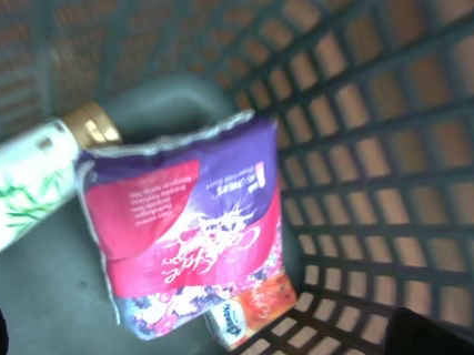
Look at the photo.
Pulling a blind down over this picture from the top, which disappears first: the red-orange packet seen at (x=240, y=316) or the purple-and-red pouch? the purple-and-red pouch
Counting sideways only, which of the gold cap seen at (x=90, y=123) or the red-orange packet seen at (x=240, y=316) sits farther from the right side of the frame? the gold cap
If the purple-and-red pouch stays put and the gold cap seen at (x=90, y=123) is nudged so they touch, which way is the gold cap seen at (x=90, y=123) nudged, left or right, as the camera sees it? right
